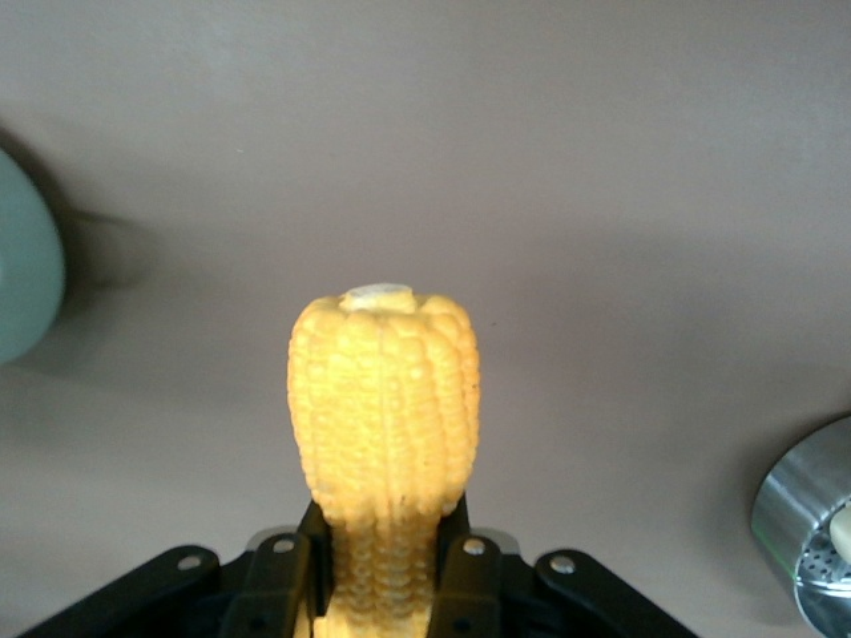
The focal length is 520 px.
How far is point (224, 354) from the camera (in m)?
0.515
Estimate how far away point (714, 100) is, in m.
0.408
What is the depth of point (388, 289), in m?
0.126
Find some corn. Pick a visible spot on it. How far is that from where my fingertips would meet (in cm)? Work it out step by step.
Where the fingertips would meet: at (395, 508), depth ≈ 16.4 cm
Corn: at (382, 379), depth ≈ 11.3 cm
Ahead = object depth - fingertip depth = 11.3 - 16.4 = -5.1 cm
Right of the fingertips ≈ 0.1 cm
Down from the fingertips ≈ -4.7 cm
Distance = √(ahead² + right² + down²) = √((-5.1)² + 0.1² + (-4.7)²) = 6.9 cm
